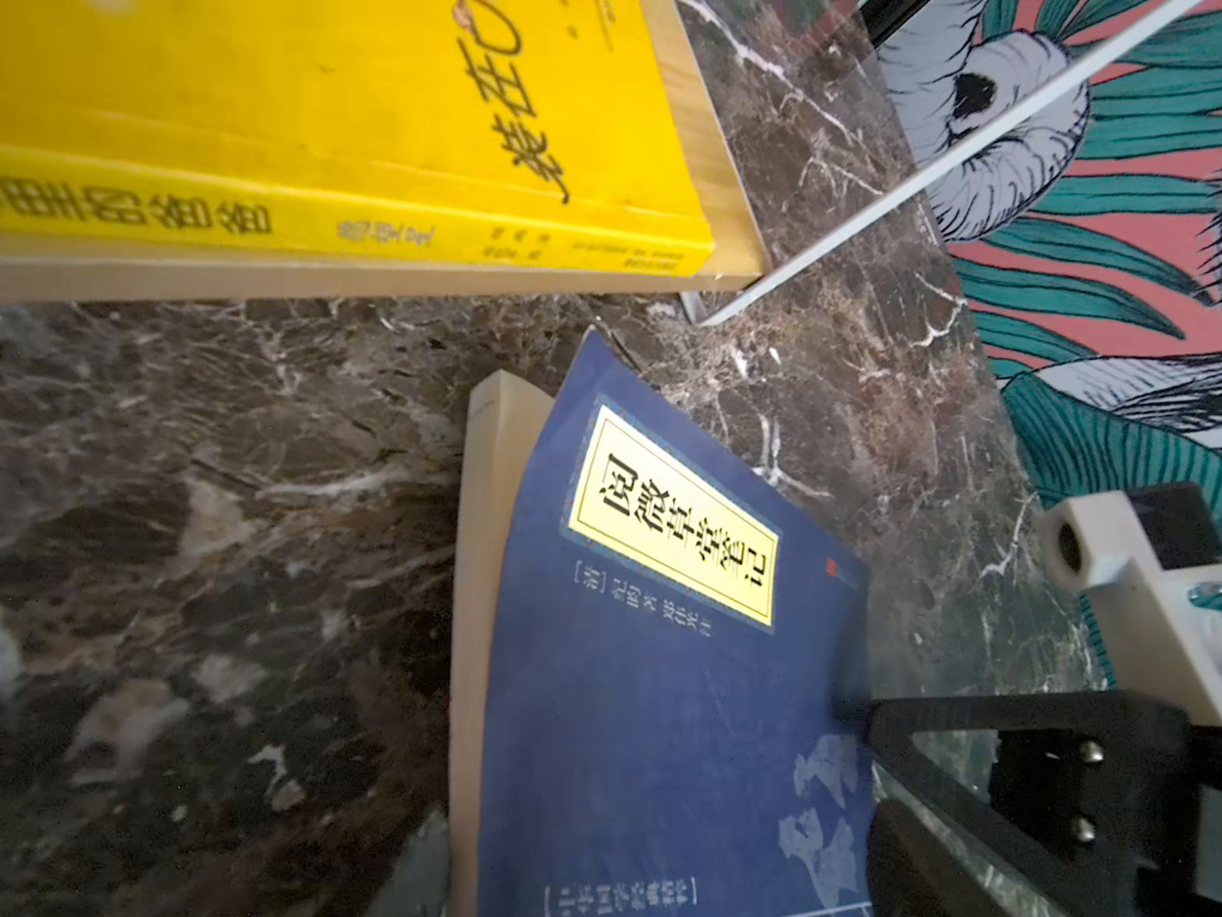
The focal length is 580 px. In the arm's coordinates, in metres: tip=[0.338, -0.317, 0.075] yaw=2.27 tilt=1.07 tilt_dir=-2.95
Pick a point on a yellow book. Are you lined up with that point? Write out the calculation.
Yellow book: pixel (202, 117)
Where the gripper would land if lowered straight down: (562, 825)
Error right in the image ~ -0.081 m
Error up in the image ~ 0.093 m
Image right, in the arm's axes = (cos(yaw), sin(yaw)) = (cos(2.27), sin(2.27)) = (-0.644, 0.765)
Image up, in the arm's axes = (-sin(yaw), cos(yaw)) = (-0.765, -0.644)
Move = error right * image right + error up * image up = -0.081 * (-0.644, 0.765) + 0.093 * (-0.765, -0.644) = (-0.019, -0.122) m
New position = tip + move = (0.338, -0.317) + (-0.019, -0.122) = (0.319, -0.439) m
Distance to move = sqrt((-0.019)**2 + (-0.122)**2) = 0.123 m
Lined up (within 0.02 m)? 0.123 >= 0.02, so no
